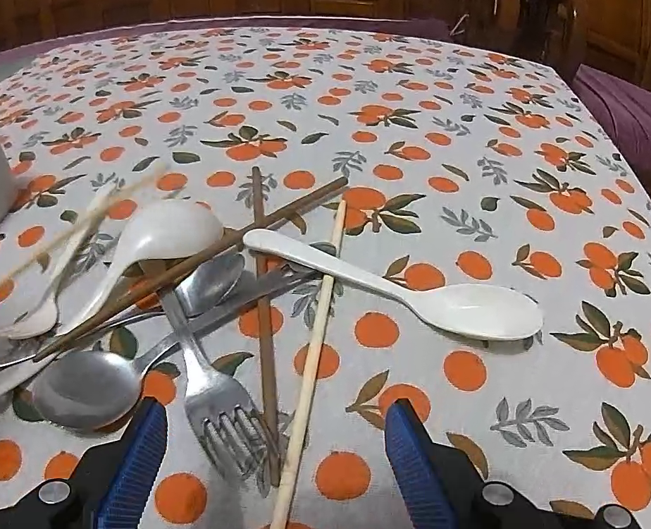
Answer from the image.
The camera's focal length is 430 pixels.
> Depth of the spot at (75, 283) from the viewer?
About 21.5 centimetres.
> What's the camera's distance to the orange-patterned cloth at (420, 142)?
About 33.3 centimetres.
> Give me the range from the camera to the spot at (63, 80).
About 47.4 centimetres.
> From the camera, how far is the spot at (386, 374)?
About 18.5 centimetres.
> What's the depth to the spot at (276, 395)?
About 17.5 centimetres.
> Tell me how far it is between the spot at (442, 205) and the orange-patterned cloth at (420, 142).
About 8.4 centimetres.
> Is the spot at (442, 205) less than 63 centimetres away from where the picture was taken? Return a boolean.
True
